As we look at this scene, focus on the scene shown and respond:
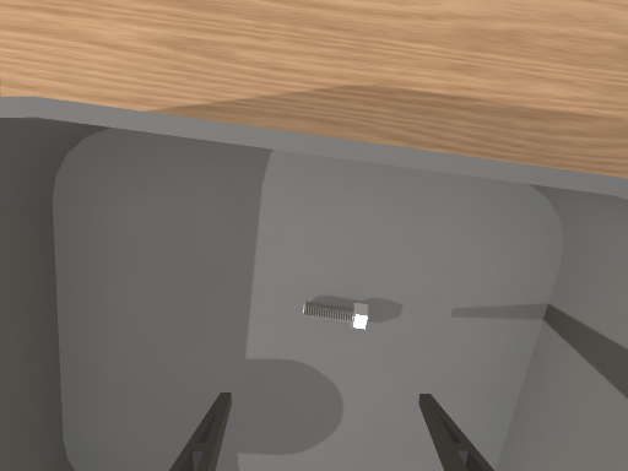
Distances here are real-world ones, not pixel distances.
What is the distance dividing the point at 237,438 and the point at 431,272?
149 mm

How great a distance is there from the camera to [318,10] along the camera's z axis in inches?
6.33

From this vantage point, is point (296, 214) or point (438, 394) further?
point (438, 394)

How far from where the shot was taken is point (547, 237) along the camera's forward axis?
185 mm

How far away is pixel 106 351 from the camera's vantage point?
0.20 meters

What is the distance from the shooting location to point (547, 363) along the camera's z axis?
18.9cm

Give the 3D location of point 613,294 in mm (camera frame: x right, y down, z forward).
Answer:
(129, 26, 156)

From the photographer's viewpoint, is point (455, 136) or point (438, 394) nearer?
point (455, 136)

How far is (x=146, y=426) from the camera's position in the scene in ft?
0.69

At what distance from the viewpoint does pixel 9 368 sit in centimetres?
16.3

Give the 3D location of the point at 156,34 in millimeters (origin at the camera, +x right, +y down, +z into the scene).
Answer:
(-71, -90, 162)

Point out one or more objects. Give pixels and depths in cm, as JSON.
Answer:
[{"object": "bin", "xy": [231, 270], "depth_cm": 18.7}, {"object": "bolt", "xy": [339, 313], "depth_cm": 18.4}]

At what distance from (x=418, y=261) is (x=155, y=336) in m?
0.15

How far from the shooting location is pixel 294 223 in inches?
7.15

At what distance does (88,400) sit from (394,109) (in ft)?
0.75

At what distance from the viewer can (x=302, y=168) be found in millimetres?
175

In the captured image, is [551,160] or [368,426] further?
[368,426]

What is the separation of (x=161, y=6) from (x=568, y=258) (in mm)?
228
